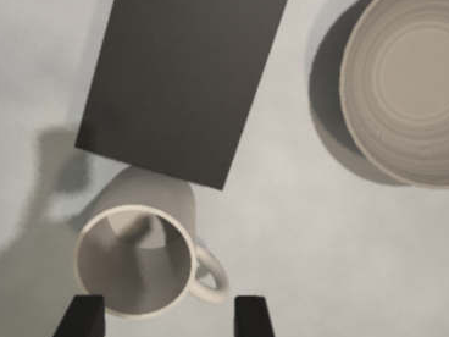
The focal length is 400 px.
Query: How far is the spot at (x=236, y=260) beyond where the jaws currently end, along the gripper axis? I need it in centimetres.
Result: For the fingertips to be even with the spot at (x=236, y=260), the arm must advance 20.2 cm.
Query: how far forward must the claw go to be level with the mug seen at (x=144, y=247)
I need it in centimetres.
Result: In the gripper's forward direction, the gap from the tips to the mug seen at (x=144, y=247) measures 19.6 cm.
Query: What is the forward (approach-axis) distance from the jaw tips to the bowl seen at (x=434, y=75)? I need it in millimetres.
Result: Projected onto the approach axis, the distance from the fingertips to the bowl seen at (x=434, y=75) comes to 197 mm.
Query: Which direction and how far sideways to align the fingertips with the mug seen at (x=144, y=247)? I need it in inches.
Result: I need to move sideways to line up with the mug seen at (x=144, y=247), and the move is 1.5 in to the left.
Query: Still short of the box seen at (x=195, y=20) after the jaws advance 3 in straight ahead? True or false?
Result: True
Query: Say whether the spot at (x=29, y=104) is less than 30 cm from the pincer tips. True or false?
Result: True
